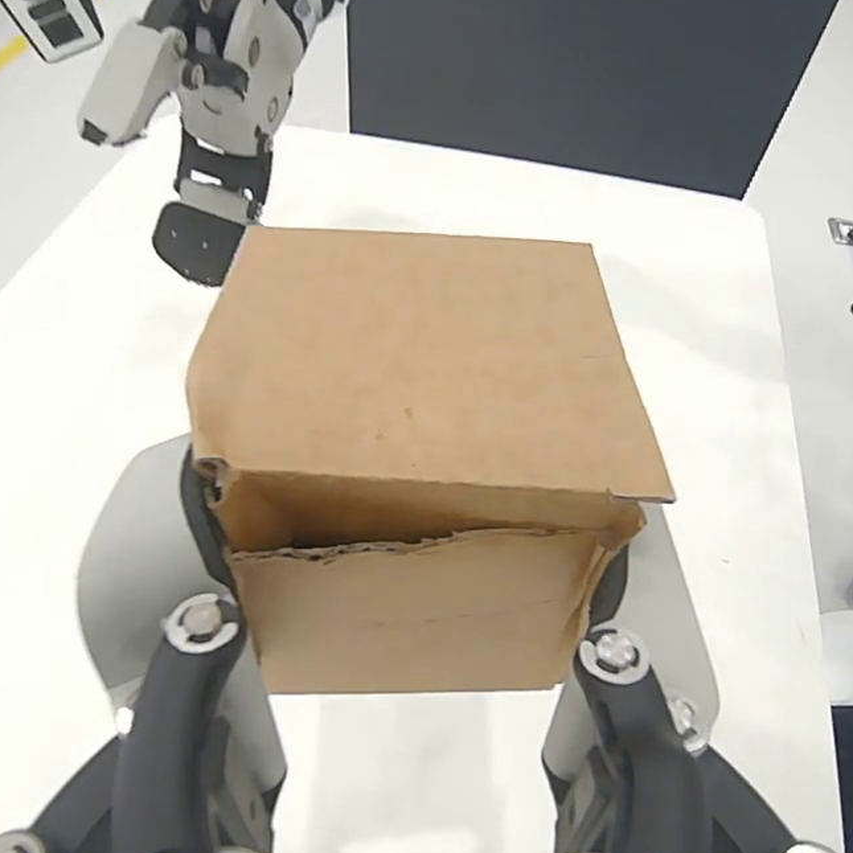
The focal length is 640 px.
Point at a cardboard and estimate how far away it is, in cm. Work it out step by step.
Position in the image: (422, 439)
Edges: (196, 460), (663, 460)
Size in pixels = 663 - 196 = 467 px
Physical size ≈ 7.4 cm
Depth = focal length * physical size / size in pixels = 640 * 7.4 / 467 = 10.1 cm
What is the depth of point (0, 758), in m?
0.297
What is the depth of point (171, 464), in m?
0.105
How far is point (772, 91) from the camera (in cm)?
95.9
